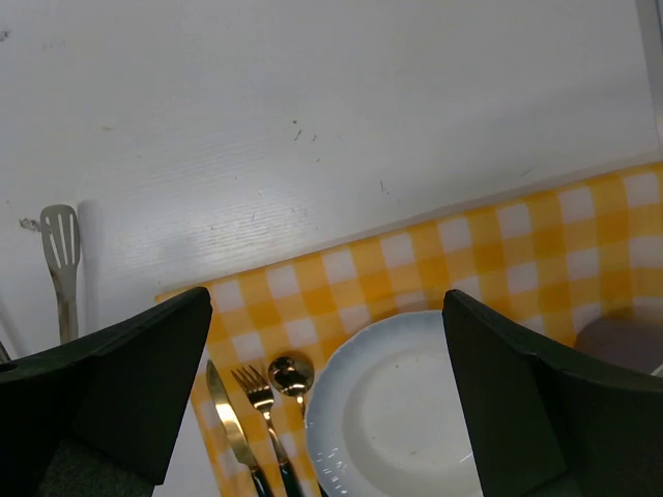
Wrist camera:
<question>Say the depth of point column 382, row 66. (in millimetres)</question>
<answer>around 338 mm</answer>
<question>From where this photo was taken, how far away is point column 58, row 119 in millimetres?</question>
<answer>around 358 mm</answer>
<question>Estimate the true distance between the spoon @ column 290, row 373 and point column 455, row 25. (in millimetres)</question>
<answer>around 326 mm</answer>
